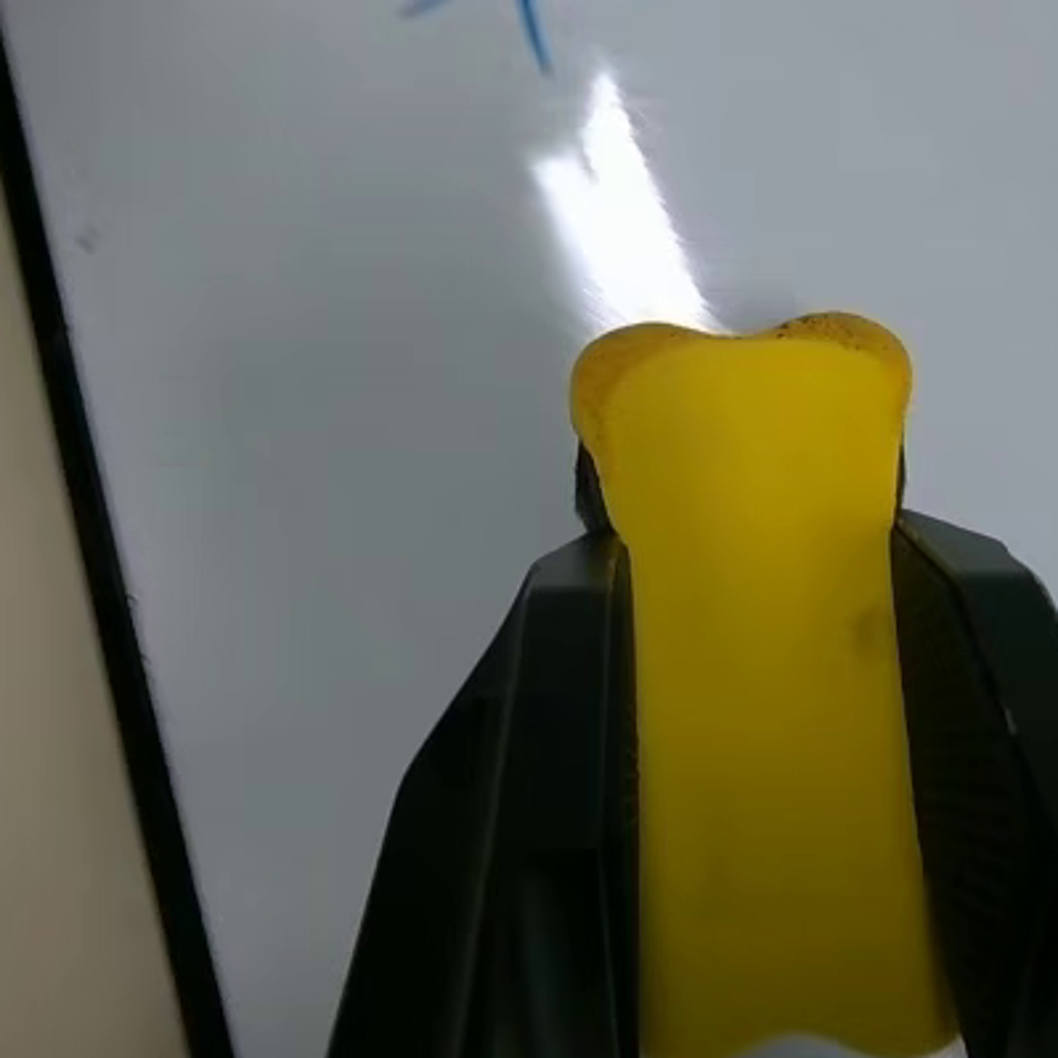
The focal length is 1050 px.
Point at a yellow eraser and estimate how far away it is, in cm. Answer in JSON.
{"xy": [762, 709], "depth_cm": 8.5}
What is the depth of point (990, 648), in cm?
7.2
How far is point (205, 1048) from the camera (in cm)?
13.2
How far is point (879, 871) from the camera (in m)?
0.081
